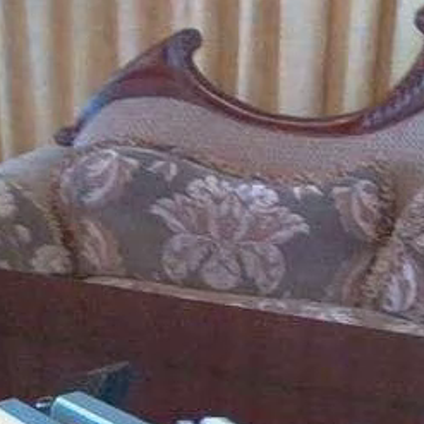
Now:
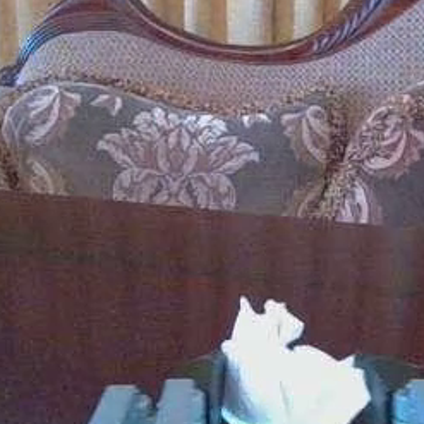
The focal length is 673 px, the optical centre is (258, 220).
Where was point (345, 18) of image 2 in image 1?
[398, 94]
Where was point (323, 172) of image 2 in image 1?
[372, 246]
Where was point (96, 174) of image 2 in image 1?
[148, 237]
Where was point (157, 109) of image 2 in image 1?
[210, 176]
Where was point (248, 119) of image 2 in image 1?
[298, 190]
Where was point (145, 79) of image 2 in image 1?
[199, 146]
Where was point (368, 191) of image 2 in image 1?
[416, 268]
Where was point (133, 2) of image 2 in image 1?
[191, 72]
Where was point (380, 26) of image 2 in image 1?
out of view
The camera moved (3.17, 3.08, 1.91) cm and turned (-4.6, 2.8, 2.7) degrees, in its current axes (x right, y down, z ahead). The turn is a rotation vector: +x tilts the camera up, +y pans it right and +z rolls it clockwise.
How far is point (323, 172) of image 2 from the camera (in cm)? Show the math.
Same point in image 1: (372, 246)
Lens distortion: small
With the camera's turn undone = (372, 246) rotated by (4.6, -2.8, -2.7) degrees = (338, 187)
Disparity in x = 338 - 323 = 15 px
Pixels from centre = 338 - 258 = 80 px
Depth = (focal length * move right - pixels from centre * move ahead) / disparity = (673 * 3.17 - 80 * 1.91) / 15 = (2133.41 - 152.8) / 15 = 1980.61 / 15 = 132.0 cm
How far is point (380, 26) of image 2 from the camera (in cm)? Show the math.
Same point in image 1: out of view, so can't triangulate
Depth by eye ~ 143.6 cm
